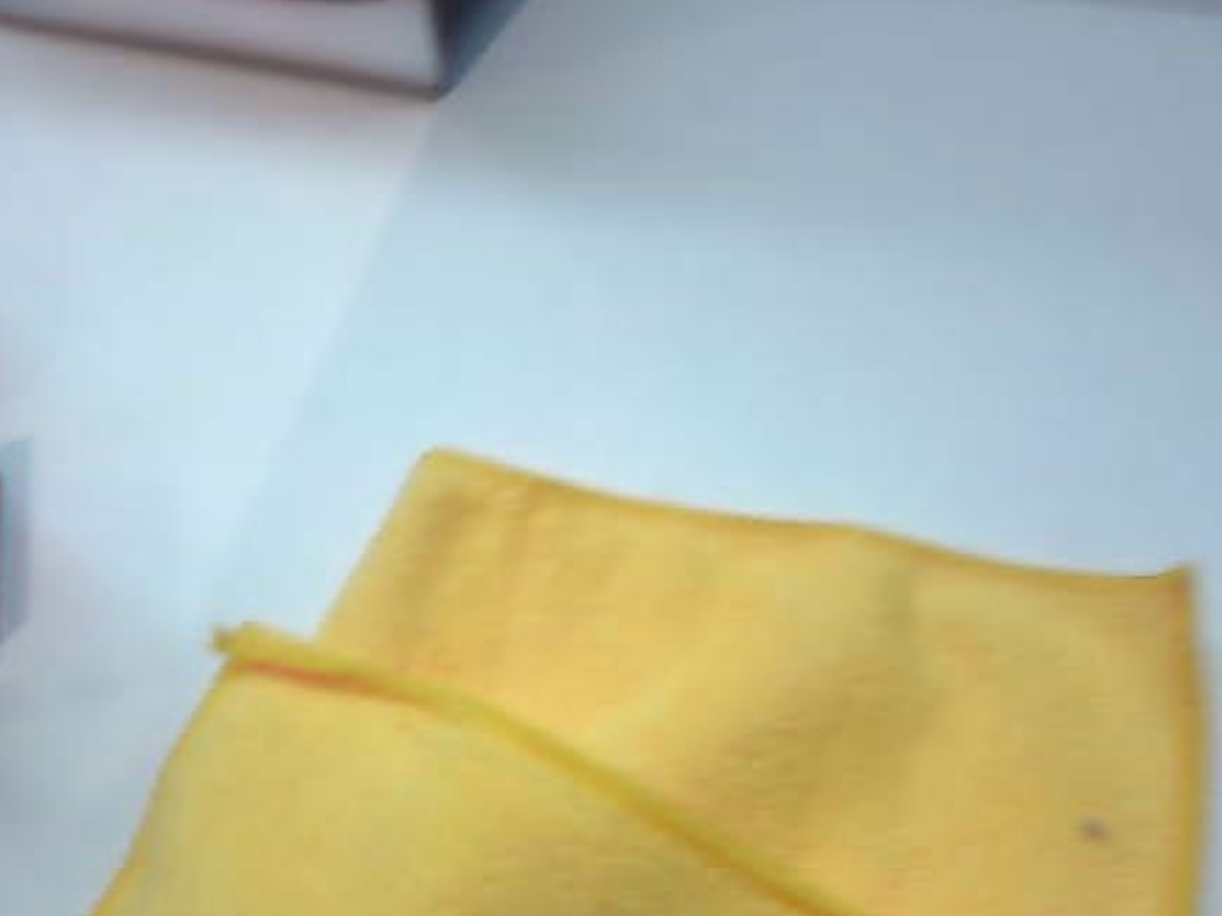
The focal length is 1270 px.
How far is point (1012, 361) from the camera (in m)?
0.288
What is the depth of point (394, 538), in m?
0.283
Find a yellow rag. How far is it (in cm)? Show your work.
Location: (782, 833)
Edge pixels: (122, 873), (1195, 873)
Size in the image = 1195 - 122 = 1073 px
True size ≈ 20.6 cm
Distance from the camera = focal length · true size / size in the image = 1270 · 20.6 / 1073 = 24.4 cm
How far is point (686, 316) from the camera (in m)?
0.315
